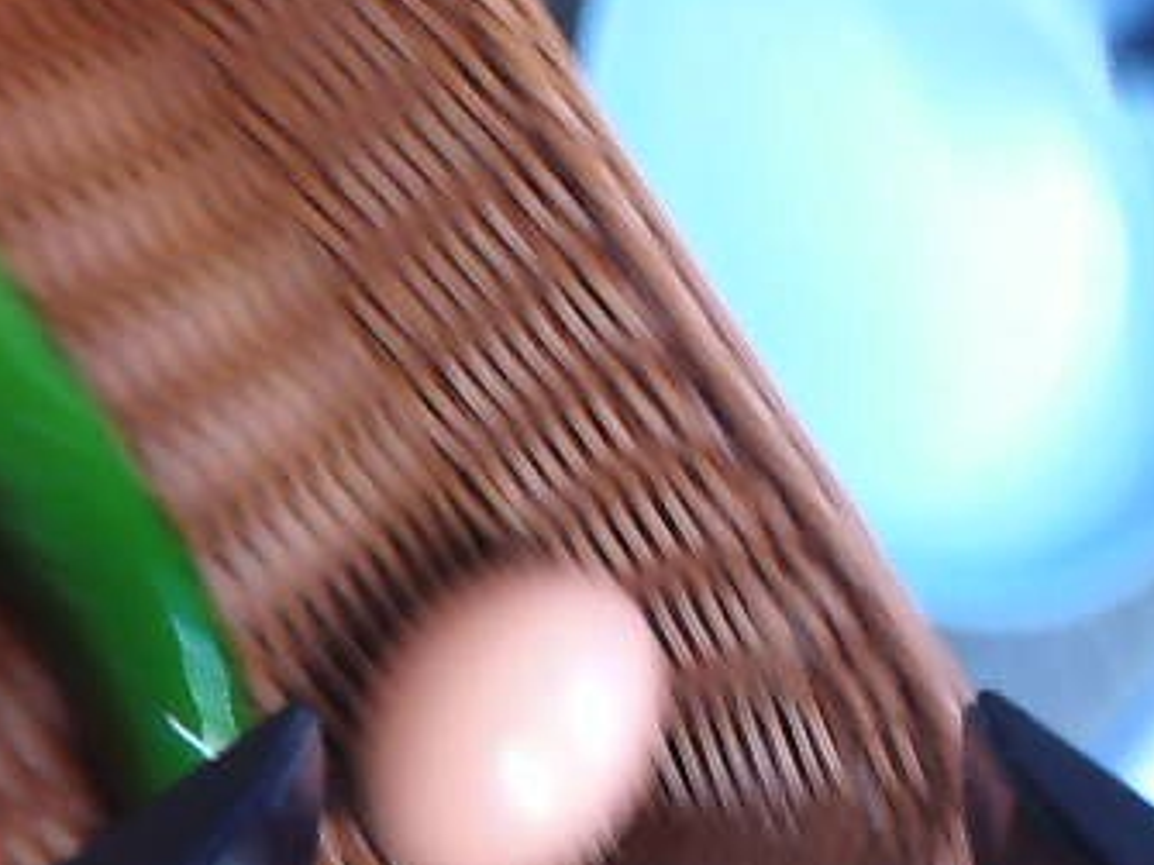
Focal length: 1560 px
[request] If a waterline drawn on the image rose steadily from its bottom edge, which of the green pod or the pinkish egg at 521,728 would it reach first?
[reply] The pinkish egg.
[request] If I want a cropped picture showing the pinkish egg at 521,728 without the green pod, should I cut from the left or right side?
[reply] Left.
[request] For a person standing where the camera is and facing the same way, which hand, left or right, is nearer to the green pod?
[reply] Left.
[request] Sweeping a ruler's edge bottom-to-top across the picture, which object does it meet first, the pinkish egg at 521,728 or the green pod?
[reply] The pinkish egg.
